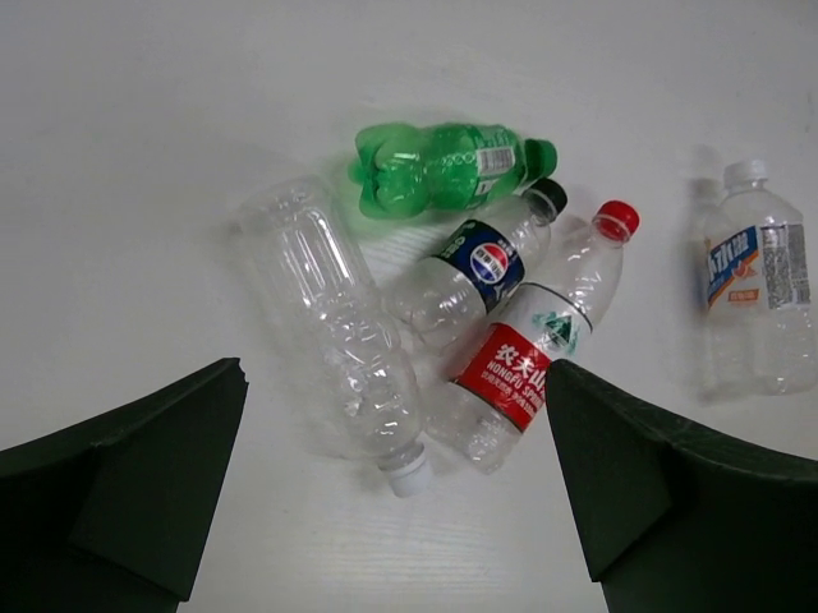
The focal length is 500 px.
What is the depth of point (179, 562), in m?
0.109
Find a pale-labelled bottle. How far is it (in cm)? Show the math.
Location: (754, 287)
Opposite edges: (753, 161), (758, 393)
Apparent size = √((758 - 753)² + (393 - 161)²) = 232 px
Physical size ≈ 19.5 cm
Depth = focal length × physical size / apparent size = 500 × 19.5 / 232 = 42.0 cm
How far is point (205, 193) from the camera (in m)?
0.328
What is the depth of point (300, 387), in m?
0.342
